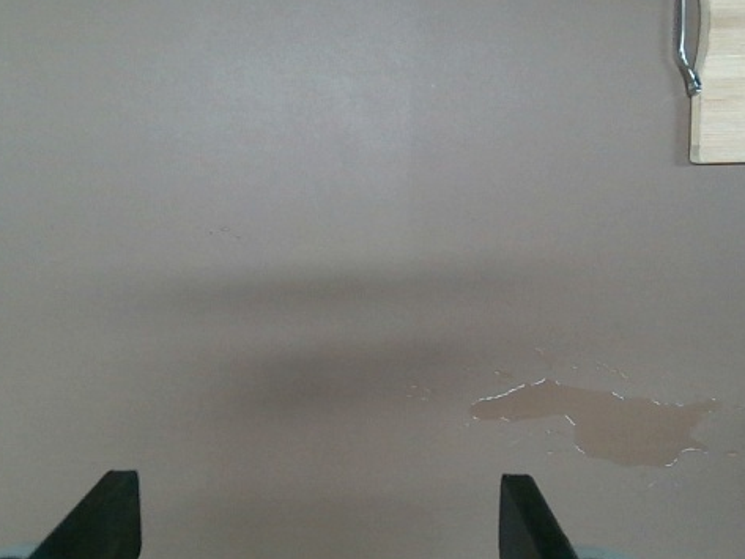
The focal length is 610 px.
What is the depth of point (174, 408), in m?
0.56
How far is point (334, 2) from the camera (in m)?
0.52
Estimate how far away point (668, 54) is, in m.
0.53
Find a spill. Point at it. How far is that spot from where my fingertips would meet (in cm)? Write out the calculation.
Where the fingertips would meet: pixel (322, 488), depth ≈ 16.4 cm
Spill: pixel (619, 430), depth ≈ 57.9 cm
Ahead = object depth - fingertip depth = 57.9 - 16.4 = 41.5 cm
Right of the fingertips ≈ 25.7 cm
Down from the fingertips ≈ 10.3 cm
Straight-line distance = √(ahead² + right² + down²) = √(41.5² + 25.7² + 10.3²) = 49.9 cm
